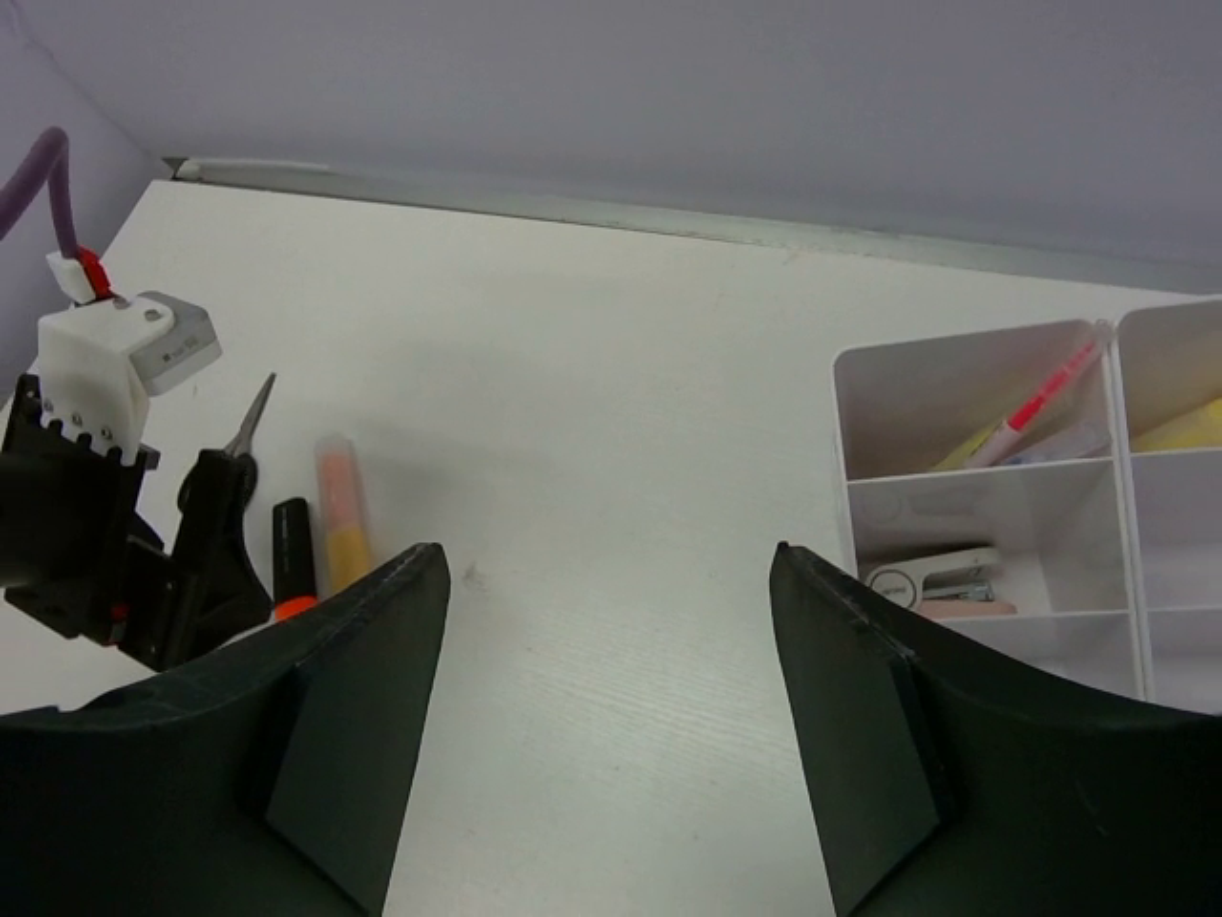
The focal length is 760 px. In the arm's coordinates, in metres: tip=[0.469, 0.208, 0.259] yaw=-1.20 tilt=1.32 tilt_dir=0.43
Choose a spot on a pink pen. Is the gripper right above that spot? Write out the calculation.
Pink pen: at (1003, 438)
Spot straight below the gripper: (742, 720)
Offset right in the picture ~ 0.122 m
Offset up in the picture ~ 0.092 m
Picture right, in the arm's axes = (cos(yaw), sin(yaw)) = (cos(-1.20), sin(-1.20)) = (0.362, -0.932)
Picture up, in the arm's axes = (-sin(yaw), cos(yaw)) = (0.932, 0.362)
Move = offset right * picture right + offset up * picture up = 0.122 * (0.362, -0.932) + 0.092 * (0.932, 0.362) = (0.130, -0.080) m
Target = tip + move = (0.469, 0.208) + (0.130, -0.080) = (0.599, 0.128) m
Distance to move = sqrt(0.130**2 + (-0.080)**2) = 0.153 m
Lined up (within 0.02 m)? 0.153 >= 0.02, so no
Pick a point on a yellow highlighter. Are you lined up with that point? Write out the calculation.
Yellow highlighter: at (350, 558)
Spot straight below the gripper: (742, 720)
Offset right in the picture ~ -0.228 m
Offset up in the picture ~ 0.098 m
Picture right, in the arm's axes = (cos(yaw), sin(yaw)) = (cos(-1.20), sin(-1.20)) = (0.362, -0.932)
Picture up, in the arm's axes = (-sin(yaw), cos(yaw)) = (0.932, 0.362)
Move = offset right * picture right + offset up * picture up = -0.228 * (0.362, -0.932) + 0.098 * (0.932, 0.362) = (0.009, 0.248) m
Target = tip + move = (0.469, 0.208) + (0.009, 0.248) = (0.478, 0.456) m
Distance to move = sqrt(0.009**2 + 0.248**2) = 0.248 m
Lined up (within 0.02 m)? 0.248 >= 0.02, so no
